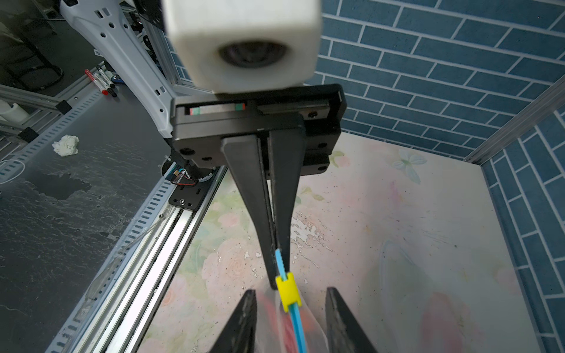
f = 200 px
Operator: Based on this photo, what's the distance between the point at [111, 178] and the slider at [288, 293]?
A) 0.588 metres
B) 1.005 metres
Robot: A) 0.588 metres
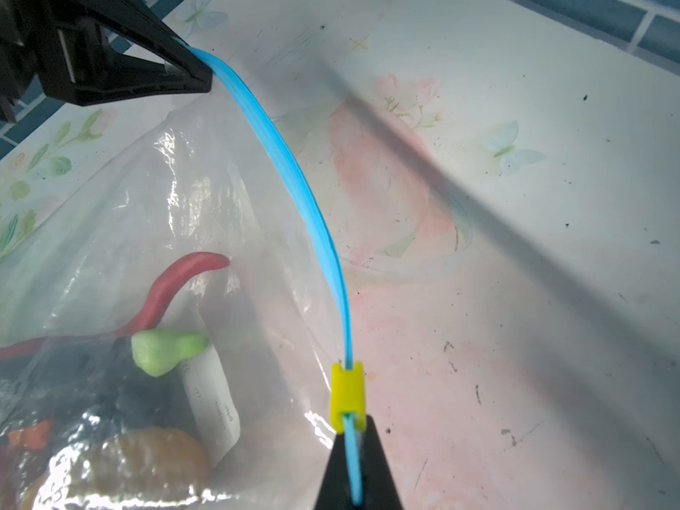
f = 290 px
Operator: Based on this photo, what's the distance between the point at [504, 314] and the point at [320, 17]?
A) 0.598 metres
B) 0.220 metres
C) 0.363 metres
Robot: C) 0.363 metres
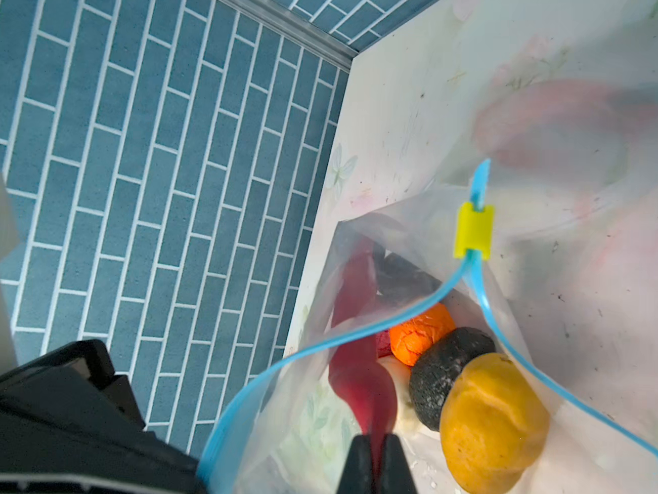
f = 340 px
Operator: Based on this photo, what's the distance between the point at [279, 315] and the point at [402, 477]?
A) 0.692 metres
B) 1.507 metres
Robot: A) 0.692 metres
